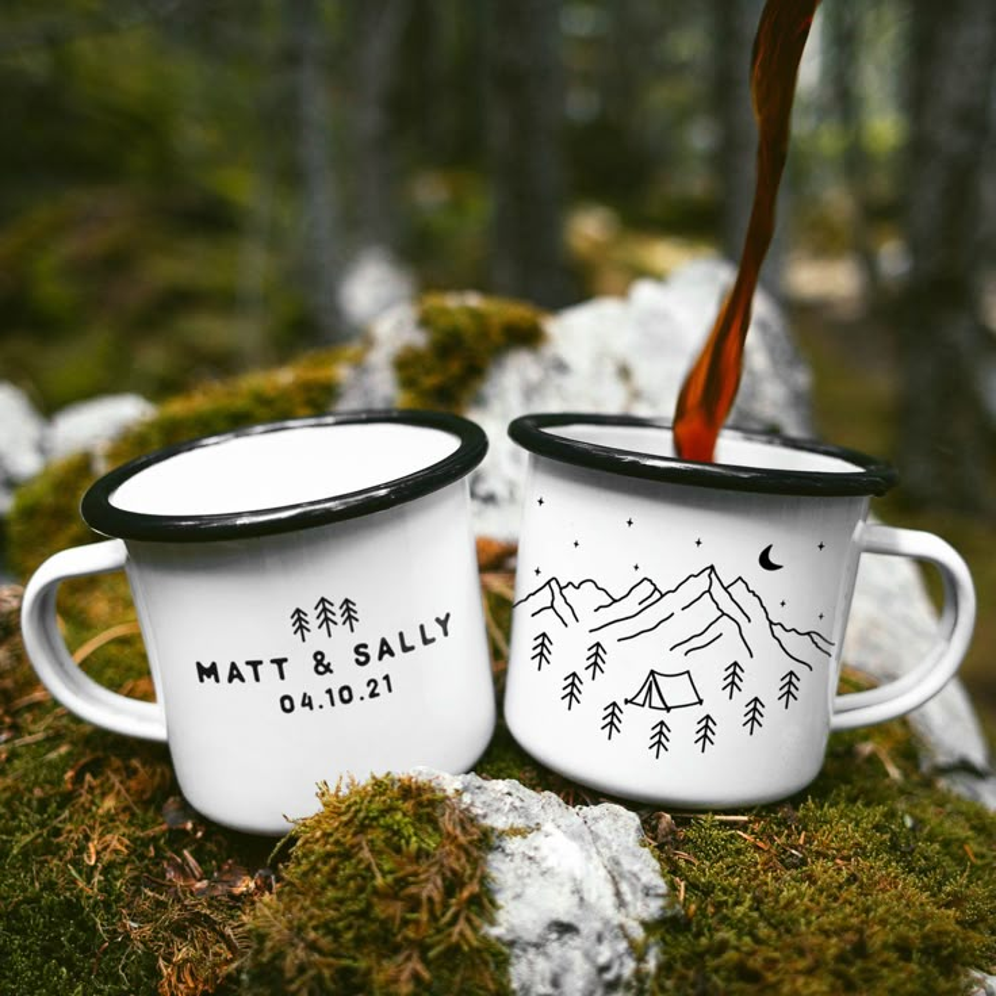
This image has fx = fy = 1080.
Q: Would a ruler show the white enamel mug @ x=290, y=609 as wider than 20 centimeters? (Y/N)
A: N.
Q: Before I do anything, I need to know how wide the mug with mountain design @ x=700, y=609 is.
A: 10.0 centimeters.
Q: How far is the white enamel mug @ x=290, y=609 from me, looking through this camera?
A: 23.0 centimeters.
